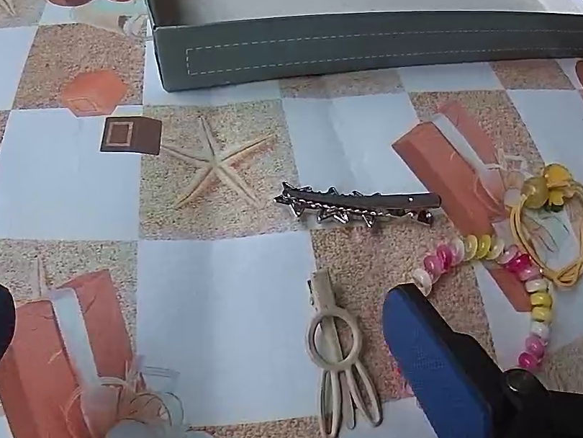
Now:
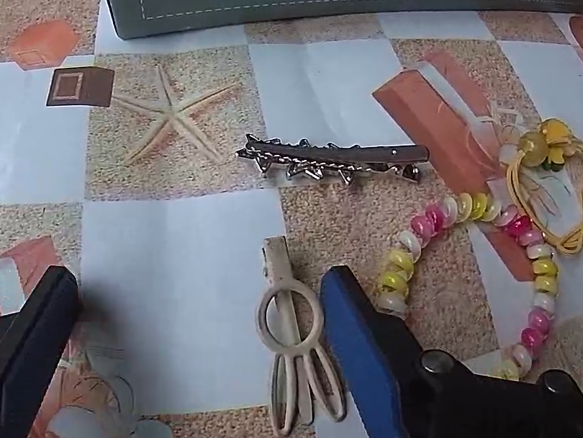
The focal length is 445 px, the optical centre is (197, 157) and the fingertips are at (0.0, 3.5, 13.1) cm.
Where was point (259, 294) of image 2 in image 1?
[308, 320]
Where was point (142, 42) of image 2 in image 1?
[186, 94]
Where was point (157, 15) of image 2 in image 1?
[200, 71]
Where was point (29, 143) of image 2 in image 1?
[84, 186]
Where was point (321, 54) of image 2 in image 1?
[346, 107]
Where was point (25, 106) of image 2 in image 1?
[80, 151]
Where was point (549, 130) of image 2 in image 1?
[550, 174]
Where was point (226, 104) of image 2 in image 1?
[263, 155]
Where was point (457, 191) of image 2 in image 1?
[465, 233]
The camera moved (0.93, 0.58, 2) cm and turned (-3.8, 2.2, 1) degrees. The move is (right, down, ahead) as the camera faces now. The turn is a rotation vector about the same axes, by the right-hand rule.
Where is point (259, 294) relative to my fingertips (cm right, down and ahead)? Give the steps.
In image 1: (308, 320)
Lens distortion: too large to triangulate
Depth ≈ 12.2 cm
Right of the camera ≈ 1.8 cm
Down from the camera ≈ 3.9 cm
Offset = (right, down, depth) - fingertips = (1.8, 3.9, 12.2) - (0.0, 3.5, 13.1) = (1.8, 0.4, -0.9) cm
Is that point where the fingertips would close? yes
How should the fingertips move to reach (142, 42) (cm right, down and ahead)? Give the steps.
In image 1: (186, 94)
Lens distortion: too large to triangulate
Depth ≈ 17.9 cm
Right of the camera ≈ -2.3 cm
Down from the camera ≈ -4.8 cm
Offset = (right, down, depth) - fingertips = (-2.3, -4.8, 17.9) - (0.0, 3.5, 13.1) = (-2.3, -8.3, 4.8) cm
Is that point where the fingertips would close? no
